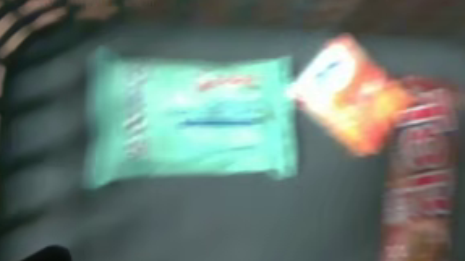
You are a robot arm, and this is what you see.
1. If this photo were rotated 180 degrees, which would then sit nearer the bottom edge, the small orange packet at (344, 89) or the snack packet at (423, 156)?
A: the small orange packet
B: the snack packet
A
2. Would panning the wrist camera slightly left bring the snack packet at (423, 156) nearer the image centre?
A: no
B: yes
A
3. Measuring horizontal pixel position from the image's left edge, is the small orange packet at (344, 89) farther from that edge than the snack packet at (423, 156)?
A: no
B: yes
A
